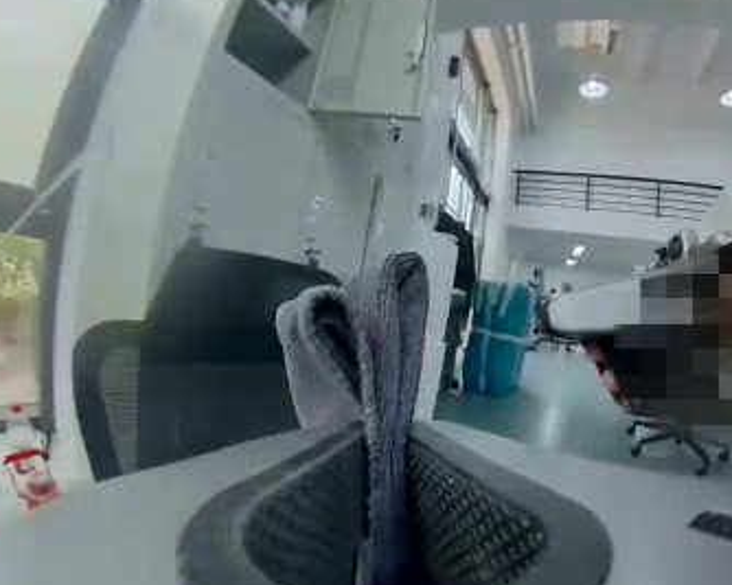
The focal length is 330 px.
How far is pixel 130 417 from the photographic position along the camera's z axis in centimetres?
40.8

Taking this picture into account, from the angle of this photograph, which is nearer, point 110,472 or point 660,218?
point 110,472

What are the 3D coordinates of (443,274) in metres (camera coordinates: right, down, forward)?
(0.372, -0.082, 1.568)

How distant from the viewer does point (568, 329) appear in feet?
0.561

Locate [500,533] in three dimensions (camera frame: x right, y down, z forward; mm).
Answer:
(32, 59, 69)

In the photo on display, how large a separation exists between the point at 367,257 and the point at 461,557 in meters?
0.969

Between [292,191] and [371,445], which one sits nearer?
[371,445]

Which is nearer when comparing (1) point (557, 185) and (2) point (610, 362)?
(2) point (610, 362)

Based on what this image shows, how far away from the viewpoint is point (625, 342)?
0.153 m

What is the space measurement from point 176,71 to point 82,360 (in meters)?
0.519

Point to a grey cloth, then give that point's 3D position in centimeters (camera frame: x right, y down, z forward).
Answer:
(367, 340), at (0.0, 1.5, 10.4)

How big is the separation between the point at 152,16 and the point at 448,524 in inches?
46.66

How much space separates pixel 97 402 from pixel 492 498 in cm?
51.5

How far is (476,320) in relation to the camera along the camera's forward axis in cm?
264.3

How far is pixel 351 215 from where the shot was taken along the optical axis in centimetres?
92.0

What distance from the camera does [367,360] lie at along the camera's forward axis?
0.337ft

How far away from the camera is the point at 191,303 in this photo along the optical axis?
1.499 feet

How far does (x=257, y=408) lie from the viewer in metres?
0.529
